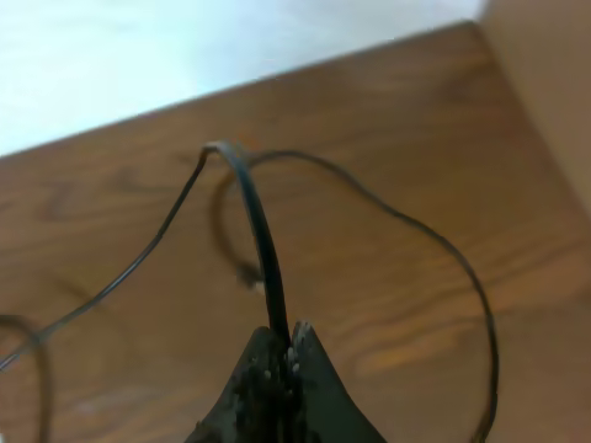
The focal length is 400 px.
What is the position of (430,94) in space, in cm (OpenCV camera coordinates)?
(15.8, -15.0, 47.7)

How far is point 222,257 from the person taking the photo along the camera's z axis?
1.383 ft

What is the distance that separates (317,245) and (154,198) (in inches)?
7.53

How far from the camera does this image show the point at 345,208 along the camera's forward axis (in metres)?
0.435

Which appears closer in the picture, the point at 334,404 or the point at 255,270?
the point at 334,404

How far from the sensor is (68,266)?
16.70 inches

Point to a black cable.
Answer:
[265, 246]

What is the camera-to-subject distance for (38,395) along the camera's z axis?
382 millimetres

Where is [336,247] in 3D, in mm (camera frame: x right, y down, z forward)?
(42, 28, 421)

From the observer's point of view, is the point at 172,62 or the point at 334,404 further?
the point at 172,62

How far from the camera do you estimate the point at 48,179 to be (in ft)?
1.505

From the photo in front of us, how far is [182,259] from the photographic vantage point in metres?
0.423

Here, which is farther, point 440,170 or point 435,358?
point 440,170

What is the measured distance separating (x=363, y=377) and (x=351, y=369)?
0.51 inches

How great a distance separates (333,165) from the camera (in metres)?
0.451

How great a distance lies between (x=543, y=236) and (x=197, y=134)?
391 mm

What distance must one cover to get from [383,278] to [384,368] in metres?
0.086

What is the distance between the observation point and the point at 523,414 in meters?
0.366
